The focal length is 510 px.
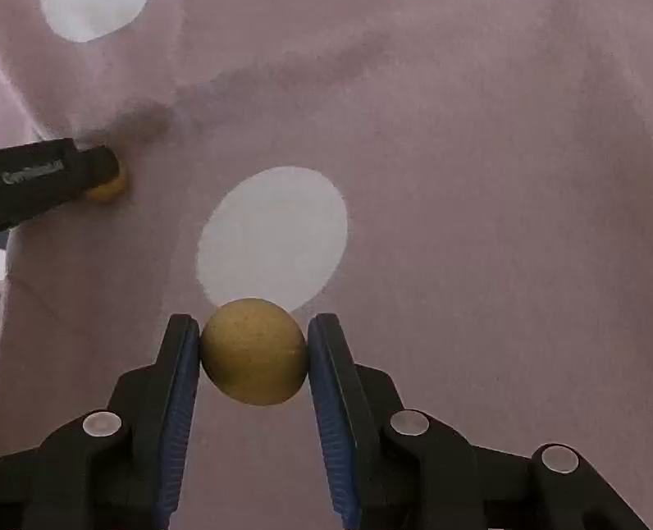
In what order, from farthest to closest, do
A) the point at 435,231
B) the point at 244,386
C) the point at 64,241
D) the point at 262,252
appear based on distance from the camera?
the point at 64,241 → the point at 262,252 → the point at 435,231 → the point at 244,386

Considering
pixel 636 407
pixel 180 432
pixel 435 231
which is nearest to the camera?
pixel 180 432

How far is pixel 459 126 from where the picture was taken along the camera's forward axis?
0.192 m

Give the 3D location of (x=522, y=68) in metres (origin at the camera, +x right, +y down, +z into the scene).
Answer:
(0.080, -0.075, 0.180)

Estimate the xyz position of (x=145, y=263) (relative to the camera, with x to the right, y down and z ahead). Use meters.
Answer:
(-0.082, 0.001, 0.222)

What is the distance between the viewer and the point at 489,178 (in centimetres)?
18.2

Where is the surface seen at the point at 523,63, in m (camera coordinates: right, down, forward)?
(0.081, -0.076, 0.180)

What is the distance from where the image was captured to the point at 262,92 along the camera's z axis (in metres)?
0.219

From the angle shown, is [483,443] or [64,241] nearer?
[483,443]

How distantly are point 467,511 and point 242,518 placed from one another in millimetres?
123

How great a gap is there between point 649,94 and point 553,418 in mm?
111

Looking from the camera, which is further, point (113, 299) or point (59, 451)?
point (113, 299)

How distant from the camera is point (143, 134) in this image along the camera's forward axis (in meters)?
0.230

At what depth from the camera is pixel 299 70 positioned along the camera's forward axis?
211 millimetres

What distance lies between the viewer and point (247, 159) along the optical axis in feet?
0.743

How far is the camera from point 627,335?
0.142m

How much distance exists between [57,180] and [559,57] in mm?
188

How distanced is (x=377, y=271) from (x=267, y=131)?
0.087m

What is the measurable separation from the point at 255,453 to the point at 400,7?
18.9 cm

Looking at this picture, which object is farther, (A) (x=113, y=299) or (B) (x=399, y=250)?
(A) (x=113, y=299)

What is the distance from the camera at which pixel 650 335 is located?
0.136 meters

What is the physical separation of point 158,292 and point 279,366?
12.3 cm

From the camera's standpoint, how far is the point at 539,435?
14.5 centimetres
